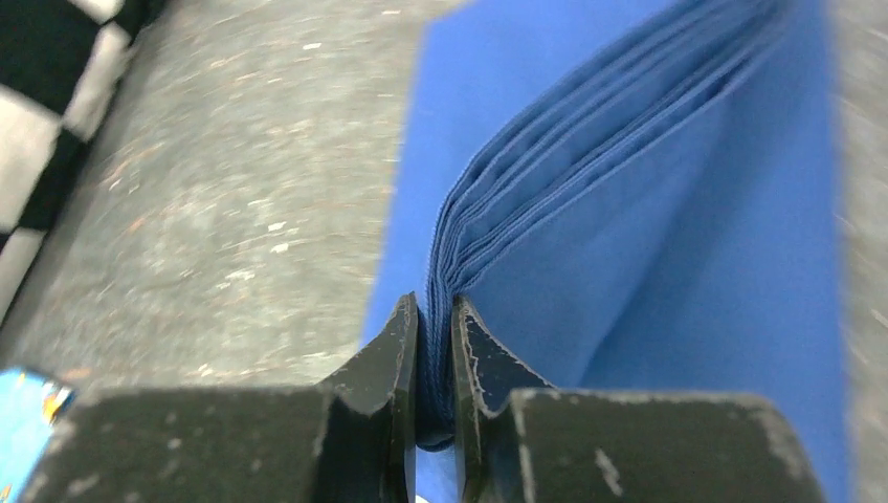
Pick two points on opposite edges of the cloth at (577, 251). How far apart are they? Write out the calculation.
True size: about 24.4 cm
Edges: (383, 251), (837, 251)
Size in the image = 837 - 383 = 454 px
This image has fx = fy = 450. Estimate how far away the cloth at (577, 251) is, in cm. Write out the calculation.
Depth = focal length * true size / size in the image = 450 * 24.4 / 454 = 24.2 cm
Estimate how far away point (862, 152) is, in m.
0.234
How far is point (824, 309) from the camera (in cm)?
21.4
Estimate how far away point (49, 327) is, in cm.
53.8
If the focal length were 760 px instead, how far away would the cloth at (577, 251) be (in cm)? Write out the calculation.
Depth = focal length * true size / size in the image = 760 * 24.4 / 454 = 40.8 cm
